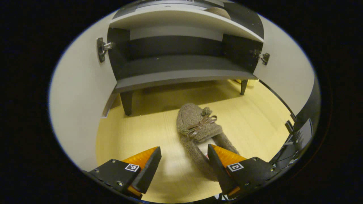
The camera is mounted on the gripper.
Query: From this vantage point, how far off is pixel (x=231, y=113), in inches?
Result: 10.6 in
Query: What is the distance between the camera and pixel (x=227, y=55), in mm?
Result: 368 mm
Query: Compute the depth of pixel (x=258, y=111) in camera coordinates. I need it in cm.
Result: 27.6 cm
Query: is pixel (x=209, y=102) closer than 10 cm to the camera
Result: no
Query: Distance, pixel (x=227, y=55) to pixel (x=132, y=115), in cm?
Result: 52.6 cm
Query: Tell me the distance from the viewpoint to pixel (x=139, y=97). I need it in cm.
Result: 32.0 cm
